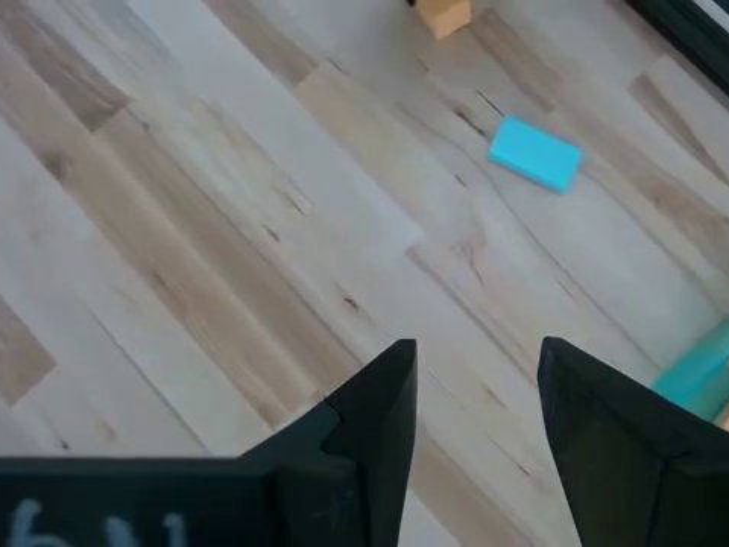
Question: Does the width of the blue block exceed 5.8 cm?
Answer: No.

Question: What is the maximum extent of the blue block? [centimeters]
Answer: Roughly 6.0 cm.

